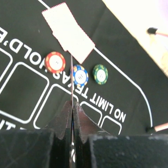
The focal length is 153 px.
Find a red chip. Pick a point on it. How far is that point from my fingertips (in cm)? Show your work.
Where the fingertips would meet: at (71, 112), depth ≈ 14.8 cm
Red chip: at (55, 62), depth ≈ 28.7 cm
Ahead = object depth − fingertip depth = 28.7 − 14.8 = 13.9 cm
Right of the fingertips ≈ -3.3 cm
Down from the fingertips ≈ -7.1 cm
Distance = √(ahead² + right² + down²) = √(13.9² + (-3.3)² + (-7.1)²) = 16.0 cm
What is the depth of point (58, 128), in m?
0.082
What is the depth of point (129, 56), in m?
0.432
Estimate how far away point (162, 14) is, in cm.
44.3
